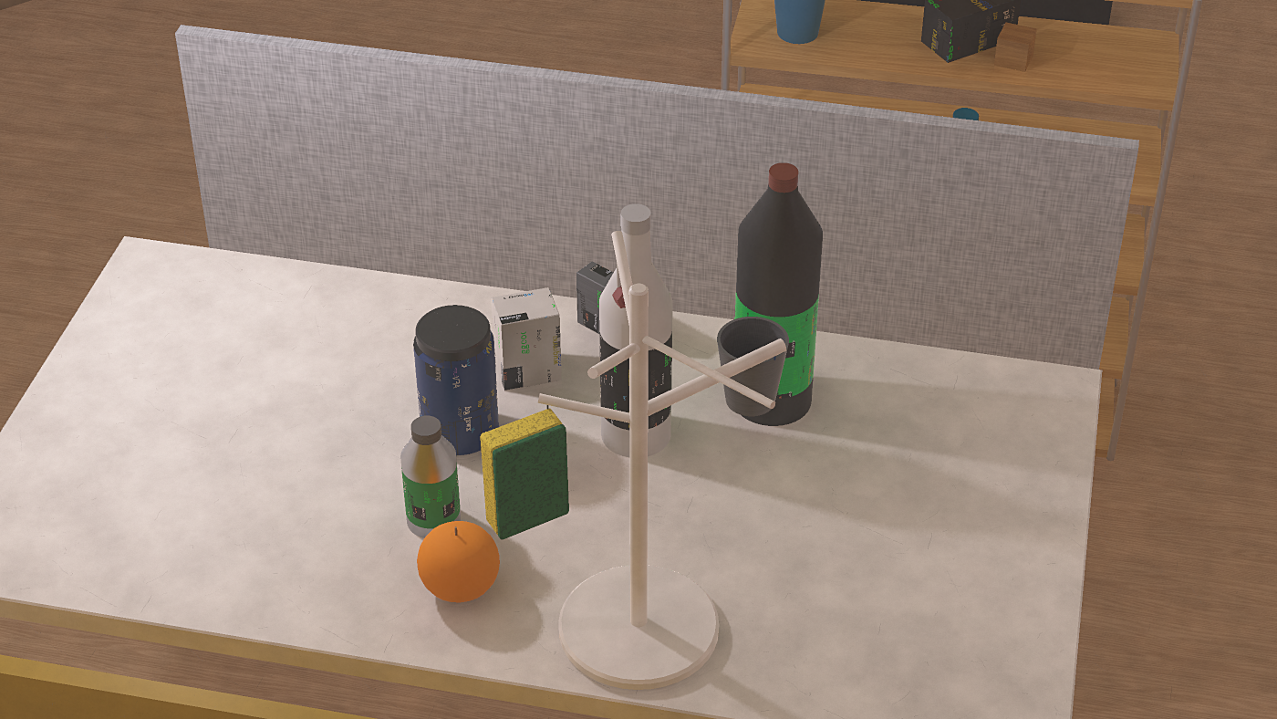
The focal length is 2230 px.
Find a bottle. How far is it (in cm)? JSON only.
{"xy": [430, 477], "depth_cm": 224.8}
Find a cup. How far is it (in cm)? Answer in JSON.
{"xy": [759, 375], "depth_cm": 207.7}
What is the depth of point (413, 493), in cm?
226.8
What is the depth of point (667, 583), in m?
2.239
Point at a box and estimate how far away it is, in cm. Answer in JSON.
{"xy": [526, 338], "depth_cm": 243.8}
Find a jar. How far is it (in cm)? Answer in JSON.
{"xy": [457, 374], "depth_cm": 231.7}
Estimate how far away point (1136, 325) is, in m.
3.489
